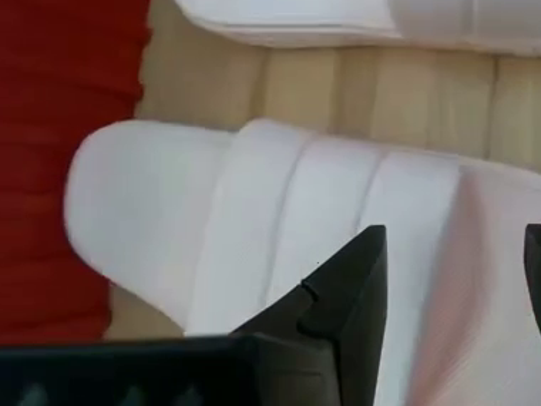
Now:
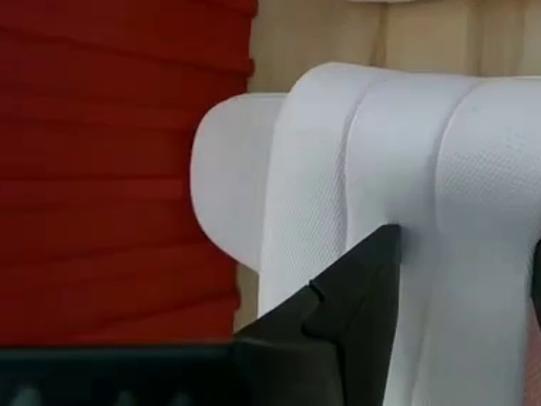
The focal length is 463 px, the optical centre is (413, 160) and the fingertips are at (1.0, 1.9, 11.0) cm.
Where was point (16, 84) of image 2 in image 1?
out of view
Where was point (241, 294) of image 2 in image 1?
[112, 311]
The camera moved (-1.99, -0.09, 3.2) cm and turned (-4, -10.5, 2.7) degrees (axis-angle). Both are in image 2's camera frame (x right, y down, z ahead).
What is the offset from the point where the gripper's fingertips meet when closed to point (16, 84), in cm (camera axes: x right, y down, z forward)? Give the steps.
Same point in image 1: out of view, so can't triangulate
Depth ≈ 15.2 cm
Right of the camera ≈ -13.3 cm
Down from the camera ≈ -2.5 cm
Offset = (right, down, depth) - fingertips = (-13.3, -2.5, 15.2) - (1.0, 1.9, 11.0) = (-14.3, -4.4, 4.2) cm
Is that point where the fingertips would close? no
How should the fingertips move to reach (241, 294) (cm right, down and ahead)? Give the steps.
Same point in image 1: (112, 311)
Lens distortion: small
With the camera's turn undone = (112, 311) rotated by (4, 10.5, -2.7) degrees = (231, 275)
Disparity in y = 275 - 294 = -19 px
Pixels from centre = 275 - 160 = 115 px
Depth = (focal length × move down - pixels from centre × move ahead) / disparity = (463 × (-0.09) - 115 × 3.2) / (-19) = (-41.67 - 368) / (-19) = -409.67 / (-19) = 21.6 cm
Right of the camera = (x - centre x) × depth / focal length = (241 - 413) × 21.6 / 463 = -8.0 cm
Down from the camera = (y - centre y) × depth / focal length = (294 - 160) × 21.6 / 463 = 6.3 cm
Offset = (right, down, depth) - fingertips = (-8.0, 6.3, 21.6) - (1.0, 1.9, 11.0) = (-9.0, 4.4, 10.6) cm
Is that point where the fingertips would close? no
